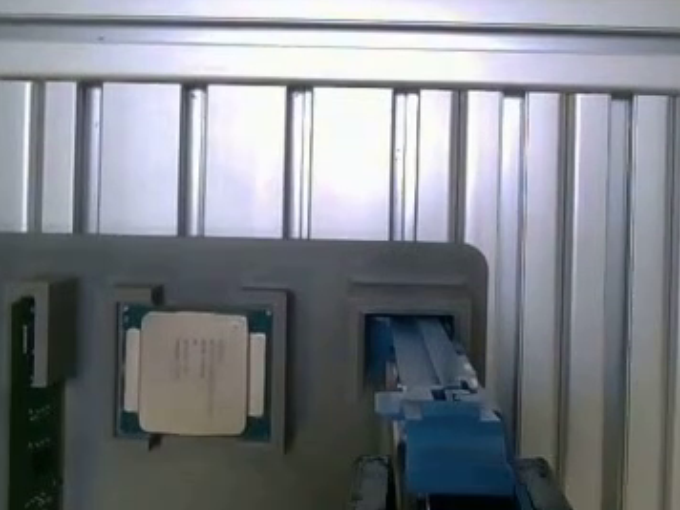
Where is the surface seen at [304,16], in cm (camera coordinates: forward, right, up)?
(27.3, -1.3, 8.8)

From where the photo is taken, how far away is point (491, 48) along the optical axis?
0.887ft

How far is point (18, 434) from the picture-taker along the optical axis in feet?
0.842

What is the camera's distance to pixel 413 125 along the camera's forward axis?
0.274 meters

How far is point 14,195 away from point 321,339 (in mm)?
126

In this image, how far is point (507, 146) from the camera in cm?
27.2

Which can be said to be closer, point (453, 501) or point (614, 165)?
point (453, 501)

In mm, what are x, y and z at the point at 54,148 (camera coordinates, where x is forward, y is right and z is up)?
(283, -105, 40)

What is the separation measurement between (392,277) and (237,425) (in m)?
0.073

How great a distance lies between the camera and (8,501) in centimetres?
25.4

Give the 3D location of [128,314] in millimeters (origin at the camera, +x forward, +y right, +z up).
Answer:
(269, -73, -20)

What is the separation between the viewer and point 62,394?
0.906 feet

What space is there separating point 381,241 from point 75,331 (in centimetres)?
11.2

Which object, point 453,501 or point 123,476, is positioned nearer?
point 453,501

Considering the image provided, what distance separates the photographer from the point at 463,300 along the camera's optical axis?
26.0 cm

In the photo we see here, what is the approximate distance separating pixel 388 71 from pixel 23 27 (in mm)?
137

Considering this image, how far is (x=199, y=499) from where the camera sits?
0.280 meters

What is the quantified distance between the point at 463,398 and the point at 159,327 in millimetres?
147

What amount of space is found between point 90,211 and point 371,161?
0.349ft

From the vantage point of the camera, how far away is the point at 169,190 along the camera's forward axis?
281 millimetres
